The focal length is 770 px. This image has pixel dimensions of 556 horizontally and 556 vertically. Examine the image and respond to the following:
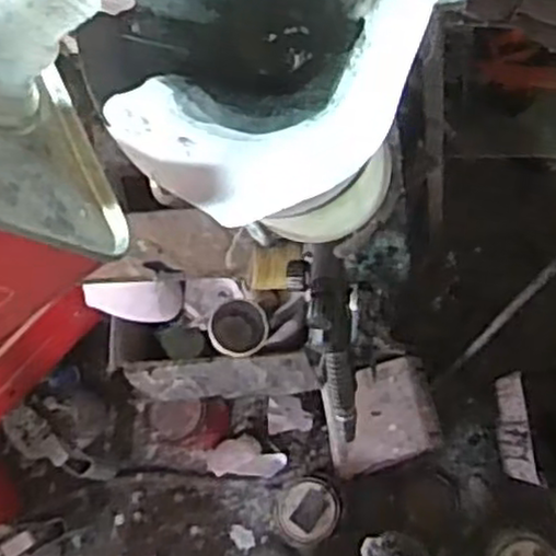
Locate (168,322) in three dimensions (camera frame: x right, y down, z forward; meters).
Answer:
(-0.134, 0.053, 1.058)

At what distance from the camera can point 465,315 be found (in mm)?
1424

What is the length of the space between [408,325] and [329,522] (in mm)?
358

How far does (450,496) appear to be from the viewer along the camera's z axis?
131.3 cm

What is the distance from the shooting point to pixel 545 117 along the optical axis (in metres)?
0.941

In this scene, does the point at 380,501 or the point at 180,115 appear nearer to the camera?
the point at 180,115

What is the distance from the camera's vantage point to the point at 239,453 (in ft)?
4.491

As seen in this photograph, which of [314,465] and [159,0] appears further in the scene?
[314,465]

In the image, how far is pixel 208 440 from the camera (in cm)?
138.6

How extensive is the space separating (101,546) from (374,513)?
45.0cm

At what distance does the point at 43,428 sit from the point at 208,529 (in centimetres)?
31.4

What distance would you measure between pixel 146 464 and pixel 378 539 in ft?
1.406

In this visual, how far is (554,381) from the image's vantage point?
111.9cm

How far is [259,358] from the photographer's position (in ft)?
3.322

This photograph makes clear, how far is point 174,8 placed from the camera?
0.943ft

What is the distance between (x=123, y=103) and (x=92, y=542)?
125.4 cm

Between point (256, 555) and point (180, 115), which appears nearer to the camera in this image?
point (180, 115)

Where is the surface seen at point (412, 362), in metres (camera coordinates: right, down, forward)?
(0.222, 0.135, 1.258)

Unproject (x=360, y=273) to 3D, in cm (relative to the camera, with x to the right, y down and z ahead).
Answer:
(6.5, -0.5, 59.2)

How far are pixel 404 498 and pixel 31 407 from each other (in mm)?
607

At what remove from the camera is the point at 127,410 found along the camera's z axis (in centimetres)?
144.3
